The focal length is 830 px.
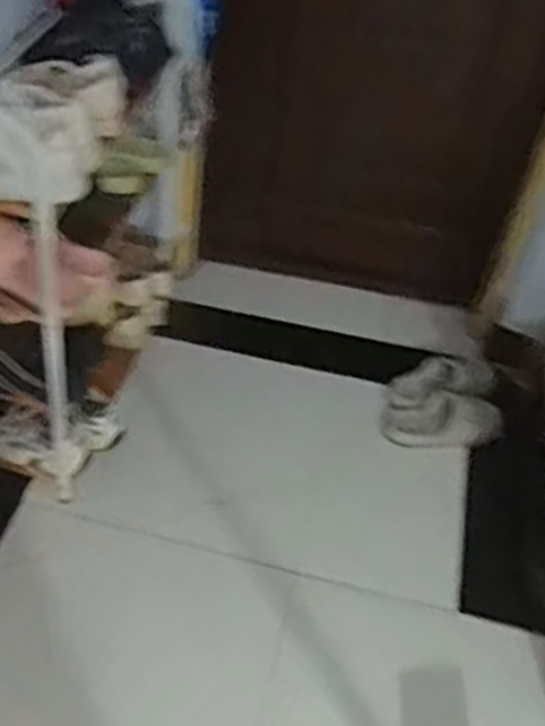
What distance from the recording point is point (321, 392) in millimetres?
1873

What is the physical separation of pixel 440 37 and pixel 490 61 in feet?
0.433

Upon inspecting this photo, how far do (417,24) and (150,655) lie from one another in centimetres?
159.3

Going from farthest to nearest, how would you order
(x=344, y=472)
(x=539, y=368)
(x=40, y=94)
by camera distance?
(x=539, y=368) > (x=344, y=472) > (x=40, y=94)

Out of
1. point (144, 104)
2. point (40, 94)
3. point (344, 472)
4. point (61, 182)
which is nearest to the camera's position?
point (61, 182)

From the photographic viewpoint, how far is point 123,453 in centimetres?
176.7

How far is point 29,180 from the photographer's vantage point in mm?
1214

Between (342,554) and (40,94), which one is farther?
(342,554)

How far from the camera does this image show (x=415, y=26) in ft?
7.001

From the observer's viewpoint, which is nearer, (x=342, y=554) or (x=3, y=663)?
(x=3, y=663)

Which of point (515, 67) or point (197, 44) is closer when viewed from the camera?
point (197, 44)

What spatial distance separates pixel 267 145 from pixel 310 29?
0.973 ft

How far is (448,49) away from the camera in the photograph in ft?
7.062

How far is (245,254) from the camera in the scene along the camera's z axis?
8.009 feet

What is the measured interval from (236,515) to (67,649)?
18.07 inches

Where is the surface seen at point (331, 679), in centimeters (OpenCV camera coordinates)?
(10.9, 59.6, 154.6)

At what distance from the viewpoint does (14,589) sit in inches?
60.16

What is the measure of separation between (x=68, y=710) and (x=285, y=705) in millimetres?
397

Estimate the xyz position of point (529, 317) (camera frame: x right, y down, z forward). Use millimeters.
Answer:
(612, -102, 2119)

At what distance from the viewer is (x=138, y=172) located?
1.717 m

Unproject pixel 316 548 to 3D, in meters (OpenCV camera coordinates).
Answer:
(0.088, 0.394, 1.754)

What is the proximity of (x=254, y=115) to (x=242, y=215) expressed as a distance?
27.1cm

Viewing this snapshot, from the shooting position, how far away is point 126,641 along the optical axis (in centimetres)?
153.1
